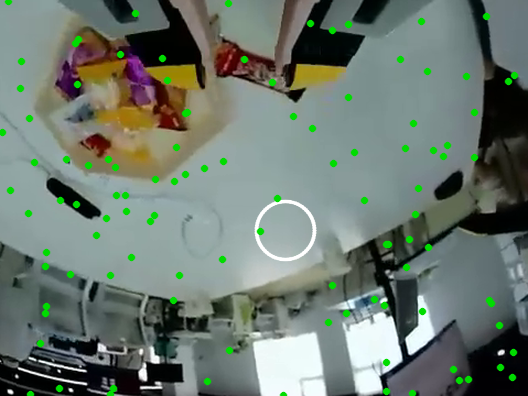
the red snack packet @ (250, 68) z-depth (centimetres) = 19.8
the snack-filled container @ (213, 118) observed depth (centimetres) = 22.1
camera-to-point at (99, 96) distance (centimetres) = 16.3
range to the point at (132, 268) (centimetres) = 56.3
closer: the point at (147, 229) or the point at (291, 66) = point at (291, 66)
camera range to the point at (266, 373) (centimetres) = 411.8
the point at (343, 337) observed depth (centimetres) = 377.3
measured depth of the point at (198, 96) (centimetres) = 21.0
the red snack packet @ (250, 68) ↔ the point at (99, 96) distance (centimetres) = 14.8
